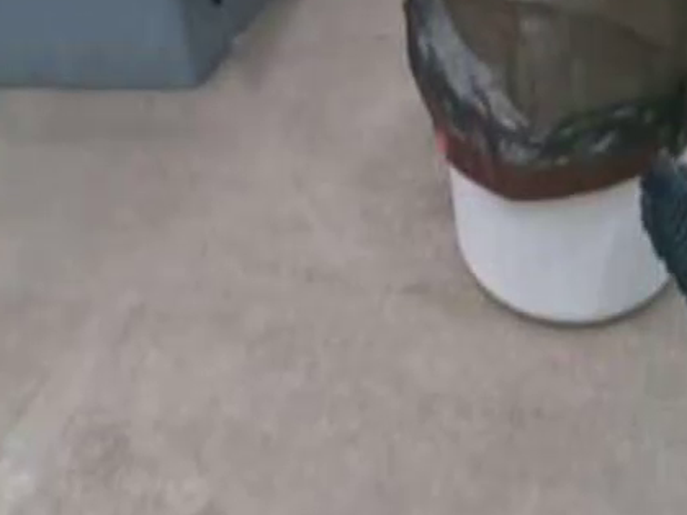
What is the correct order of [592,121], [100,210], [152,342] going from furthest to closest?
[100,210]
[152,342]
[592,121]

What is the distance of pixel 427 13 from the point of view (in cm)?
66.5

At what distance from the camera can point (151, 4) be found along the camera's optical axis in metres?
1.106

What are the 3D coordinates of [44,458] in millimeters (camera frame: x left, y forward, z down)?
(266, 700, 135)

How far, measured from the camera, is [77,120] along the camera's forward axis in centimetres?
112.2

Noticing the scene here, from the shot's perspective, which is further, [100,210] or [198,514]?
[100,210]

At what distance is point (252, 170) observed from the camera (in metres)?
0.968

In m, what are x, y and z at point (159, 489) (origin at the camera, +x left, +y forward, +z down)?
(0.153, 0.663, 0.143)

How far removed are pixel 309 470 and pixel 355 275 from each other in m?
0.197

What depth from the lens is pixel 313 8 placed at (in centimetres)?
124.8

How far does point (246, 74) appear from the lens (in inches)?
44.77

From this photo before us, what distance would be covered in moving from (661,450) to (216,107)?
2.181 feet

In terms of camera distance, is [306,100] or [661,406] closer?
[661,406]

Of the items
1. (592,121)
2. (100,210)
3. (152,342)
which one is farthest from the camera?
(100,210)

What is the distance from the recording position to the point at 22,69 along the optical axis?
123.8 centimetres

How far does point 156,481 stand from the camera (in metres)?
0.668

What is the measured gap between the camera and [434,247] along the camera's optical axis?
83.0 cm

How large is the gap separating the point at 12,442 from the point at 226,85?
1.737 feet

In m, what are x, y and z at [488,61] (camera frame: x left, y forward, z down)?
(-0.108, 0.627, -0.113)

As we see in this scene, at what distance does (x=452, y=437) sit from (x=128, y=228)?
1.455 ft

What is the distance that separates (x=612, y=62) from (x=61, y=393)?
0.527 m

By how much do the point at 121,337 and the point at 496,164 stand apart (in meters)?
0.389

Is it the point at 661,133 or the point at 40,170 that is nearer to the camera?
the point at 661,133
